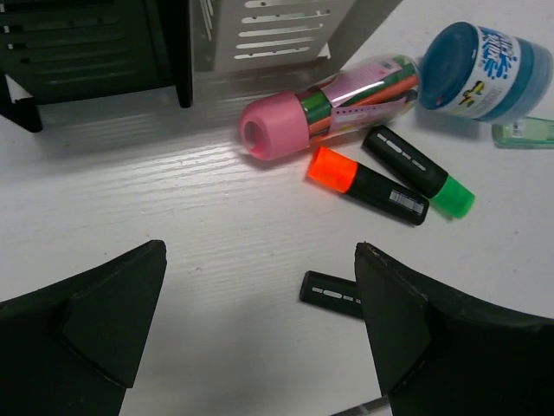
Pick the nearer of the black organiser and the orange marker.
black organiser
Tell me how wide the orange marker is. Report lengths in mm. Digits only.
27
